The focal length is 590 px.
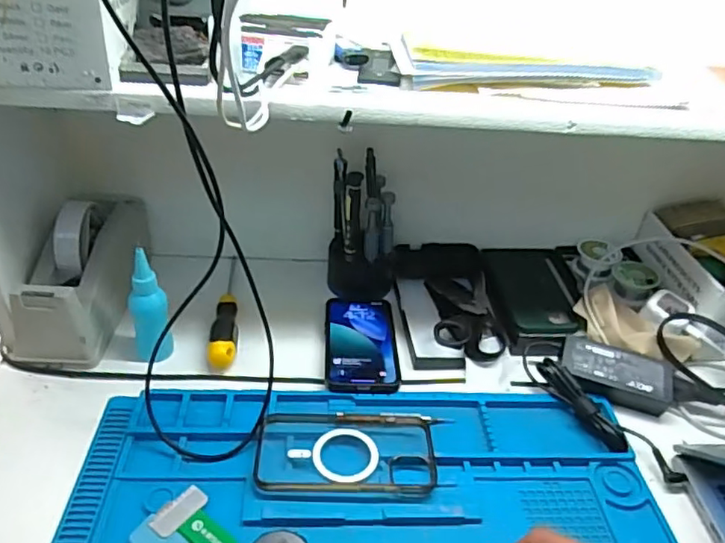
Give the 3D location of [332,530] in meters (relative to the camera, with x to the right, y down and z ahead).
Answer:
(-0.023, 0.200, 0.455)

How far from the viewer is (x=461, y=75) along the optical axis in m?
0.505

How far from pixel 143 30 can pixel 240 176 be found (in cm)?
23.9

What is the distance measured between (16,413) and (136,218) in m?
0.270

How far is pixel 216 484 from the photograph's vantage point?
1.583ft

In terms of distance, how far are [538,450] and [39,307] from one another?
476 mm

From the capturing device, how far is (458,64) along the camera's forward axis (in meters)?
0.504

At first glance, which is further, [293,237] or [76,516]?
[293,237]

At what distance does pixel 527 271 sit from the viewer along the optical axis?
745mm

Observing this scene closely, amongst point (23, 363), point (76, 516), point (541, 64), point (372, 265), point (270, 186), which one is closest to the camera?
point (76, 516)

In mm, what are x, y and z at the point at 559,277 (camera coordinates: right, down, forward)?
(246, 8, 737)

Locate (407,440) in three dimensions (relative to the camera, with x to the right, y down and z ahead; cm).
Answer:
(4.0, 15.1, 52.7)

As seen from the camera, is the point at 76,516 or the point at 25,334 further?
the point at 25,334

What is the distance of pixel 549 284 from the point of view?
725 mm

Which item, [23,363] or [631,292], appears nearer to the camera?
[23,363]

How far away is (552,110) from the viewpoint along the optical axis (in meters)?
0.504

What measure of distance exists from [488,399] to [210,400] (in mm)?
268

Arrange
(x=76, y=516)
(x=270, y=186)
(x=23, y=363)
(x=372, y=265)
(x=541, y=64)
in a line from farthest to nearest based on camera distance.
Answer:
(x=270, y=186) → (x=372, y=265) → (x=23, y=363) → (x=541, y=64) → (x=76, y=516)

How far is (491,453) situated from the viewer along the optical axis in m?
0.531

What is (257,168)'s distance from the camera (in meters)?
0.743

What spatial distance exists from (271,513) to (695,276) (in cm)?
51.4

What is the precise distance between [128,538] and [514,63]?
19.63 inches

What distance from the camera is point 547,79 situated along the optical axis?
518mm
